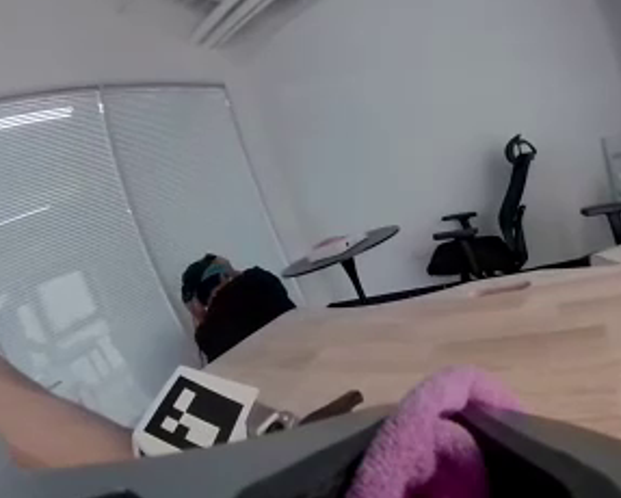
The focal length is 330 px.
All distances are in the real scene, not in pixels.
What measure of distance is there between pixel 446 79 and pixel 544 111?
666mm

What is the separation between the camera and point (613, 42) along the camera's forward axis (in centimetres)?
107.8

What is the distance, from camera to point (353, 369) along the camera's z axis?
0.50 m

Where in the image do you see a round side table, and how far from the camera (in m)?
(342, 258), 1.732 m

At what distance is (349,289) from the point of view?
3072 mm

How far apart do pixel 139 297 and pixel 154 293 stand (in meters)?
0.10

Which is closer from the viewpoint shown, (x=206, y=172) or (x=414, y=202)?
(x=414, y=202)

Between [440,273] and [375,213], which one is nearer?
[440,273]

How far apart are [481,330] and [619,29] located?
79.44 inches

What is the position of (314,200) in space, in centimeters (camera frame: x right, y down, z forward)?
(2.8, -41.1, 284.3)

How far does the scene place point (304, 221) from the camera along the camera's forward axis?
300.3 centimetres

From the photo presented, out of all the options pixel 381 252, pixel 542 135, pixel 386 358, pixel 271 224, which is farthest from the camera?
pixel 271 224

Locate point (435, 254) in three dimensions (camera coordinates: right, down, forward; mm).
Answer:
(753, 36, 1899)

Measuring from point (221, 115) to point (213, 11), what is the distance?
32.20 inches

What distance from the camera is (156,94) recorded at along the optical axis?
2.42 meters

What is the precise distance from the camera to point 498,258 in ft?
5.33

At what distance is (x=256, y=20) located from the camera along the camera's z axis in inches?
108.02

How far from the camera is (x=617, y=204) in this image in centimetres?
84.8
